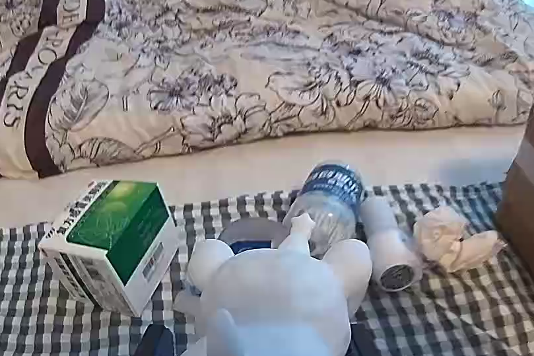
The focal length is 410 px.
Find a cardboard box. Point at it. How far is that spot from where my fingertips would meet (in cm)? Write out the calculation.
Where the fingertips would meet: at (253, 337), depth ≈ 13.1 cm
Cardboard box: at (110, 247), depth ≈ 28.0 cm
Forward = object depth − fingertip depth = 28.0 − 13.1 = 14.9 cm
Right of the fingertips ≈ -10.3 cm
Down from the fingertips ≈ -2.3 cm
Straight-line distance = √(forward² + right² + down²) = √(14.9² + (-10.3)² + (-2.3)²) = 18.3 cm
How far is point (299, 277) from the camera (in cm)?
9.3
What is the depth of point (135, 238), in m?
0.306
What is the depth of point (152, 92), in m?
0.484
